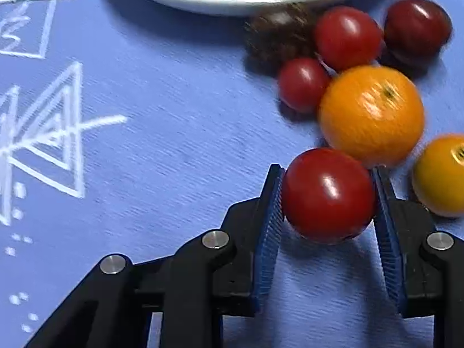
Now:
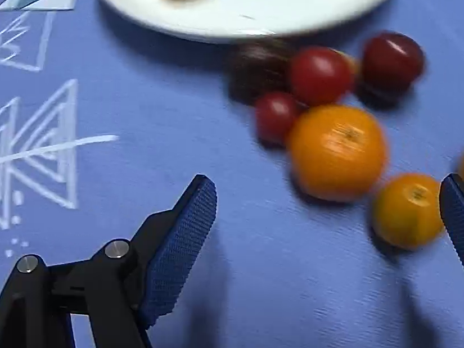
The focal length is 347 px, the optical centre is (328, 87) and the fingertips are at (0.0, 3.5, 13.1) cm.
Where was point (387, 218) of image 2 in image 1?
[433, 181]
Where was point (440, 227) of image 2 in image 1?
out of view
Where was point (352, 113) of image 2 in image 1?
[387, 73]
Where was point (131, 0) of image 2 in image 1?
out of view
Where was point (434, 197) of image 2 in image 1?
out of view
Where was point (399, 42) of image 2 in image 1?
[423, 6]
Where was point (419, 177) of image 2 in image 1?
[461, 138]
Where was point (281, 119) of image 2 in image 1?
[308, 85]
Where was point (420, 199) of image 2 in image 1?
out of view
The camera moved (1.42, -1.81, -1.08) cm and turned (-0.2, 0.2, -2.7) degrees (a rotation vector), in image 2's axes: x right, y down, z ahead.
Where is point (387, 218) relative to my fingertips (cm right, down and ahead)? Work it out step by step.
Match in image 1: (433, 181)
Lens distortion: small
With the camera's turn undone = (433, 181) rotated by (0.2, -0.2, 2.7) degrees = (427, 184)
Disparity in x = 427 - 387 = 40 px
Pixels from centre = 427 - 328 = 99 px
Depth = (focal length * move right - pixels from centre * move ahead) / disparity = (347 * 1.42 - 99 * (-1.08)) / 40 = (492.74 - (-106.92)) / 40 = 599.66 / 40 = 15.0 cm
Right of the camera ≈ 2.7 cm
Down from the camera ≈ 6.0 cm
Offset = (right, down, depth) - fingertips = (2.7, 6.0, 15.0) - (0.0, 3.5, 13.1) = (2.7, 2.5, 1.9) cm
Is that point where the fingertips would close? no
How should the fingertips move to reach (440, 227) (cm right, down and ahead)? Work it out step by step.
Match in image 1: out of view, so can't triangulate
Depth ≈ 14.3 cm
Right of the camera ≈ 5.1 cm
Down from the camera ≈ 6.4 cm
Offset = (right, down, depth) - fingertips = (5.1, 6.4, 14.3) - (0.0, 3.5, 13.1) = (5.1, 2.9, 1.2) cm
Is that point where the fingertips would close? no
